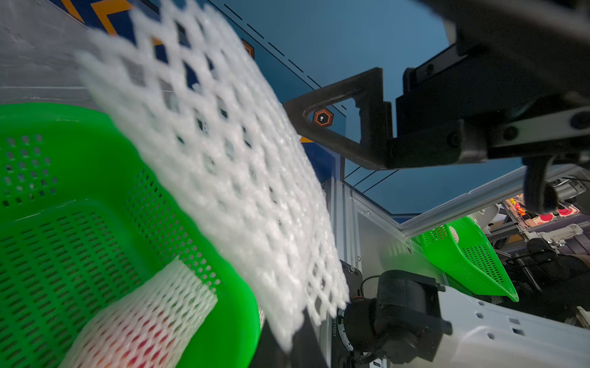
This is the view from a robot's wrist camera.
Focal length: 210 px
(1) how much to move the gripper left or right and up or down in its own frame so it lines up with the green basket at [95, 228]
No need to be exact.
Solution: 205 mm to the left and 53 mm down.
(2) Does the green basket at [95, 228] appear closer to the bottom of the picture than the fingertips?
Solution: No.
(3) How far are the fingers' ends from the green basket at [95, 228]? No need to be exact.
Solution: 239 mm.
